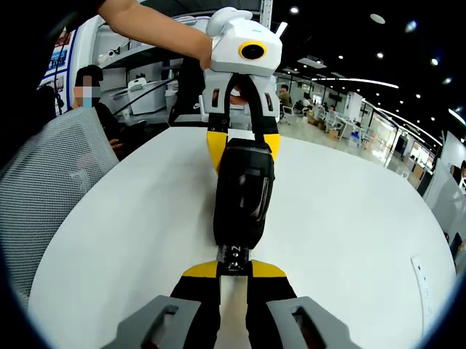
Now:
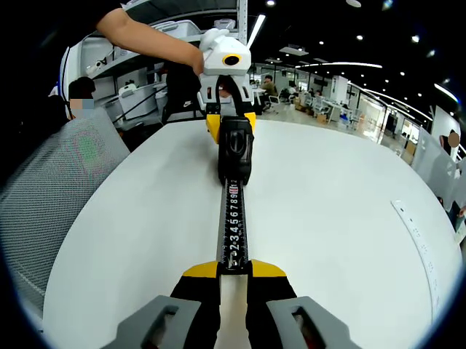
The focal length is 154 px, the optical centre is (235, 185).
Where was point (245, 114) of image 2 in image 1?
[264, 136]
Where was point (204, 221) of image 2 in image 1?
hidden
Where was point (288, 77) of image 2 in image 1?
[304, 89]
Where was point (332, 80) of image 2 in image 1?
[347, 96]
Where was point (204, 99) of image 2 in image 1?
[206, 107]
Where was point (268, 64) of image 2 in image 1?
[285, 73]
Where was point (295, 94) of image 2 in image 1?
[309, 106]
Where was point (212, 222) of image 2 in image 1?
hidden
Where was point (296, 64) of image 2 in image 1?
[313, 76]
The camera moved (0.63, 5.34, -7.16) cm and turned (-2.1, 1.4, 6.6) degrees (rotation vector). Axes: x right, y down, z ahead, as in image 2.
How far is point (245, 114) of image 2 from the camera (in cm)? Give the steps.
Match in image 1: (264, 136)
Lens distortion: too large to triangulate
Depth by eye ≈ 24.0 cm
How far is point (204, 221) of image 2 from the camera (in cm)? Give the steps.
Match in image 1: hidden, so can't triangulate
Depth by eye ≈ 16.7 cm
